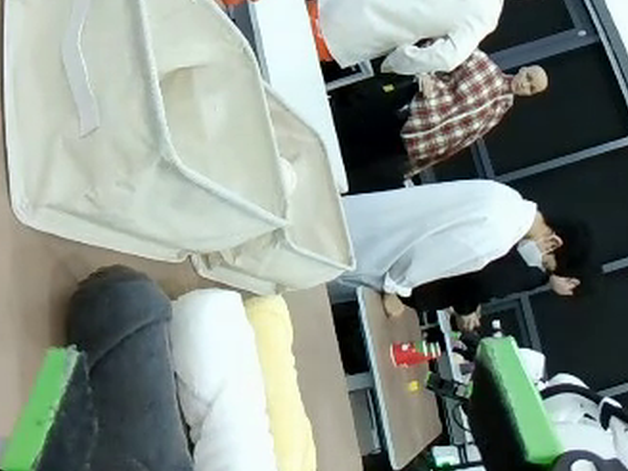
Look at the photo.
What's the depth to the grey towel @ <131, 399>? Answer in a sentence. I'd say 0.5 metres.
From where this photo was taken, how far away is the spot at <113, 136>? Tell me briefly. Roughly 0.5 metres.
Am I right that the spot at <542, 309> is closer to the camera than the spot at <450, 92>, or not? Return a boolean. false
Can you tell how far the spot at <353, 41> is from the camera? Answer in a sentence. It's roughly 2.2 metres from the lens.
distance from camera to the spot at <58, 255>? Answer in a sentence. It's roughly 0.5 metres from the lens.
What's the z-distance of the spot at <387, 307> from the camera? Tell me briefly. 2.5 metres, roughly.
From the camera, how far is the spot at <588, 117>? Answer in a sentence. The depth is 4.3 metres.
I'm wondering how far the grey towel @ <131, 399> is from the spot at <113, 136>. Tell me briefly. Roughly 0.2 metres.
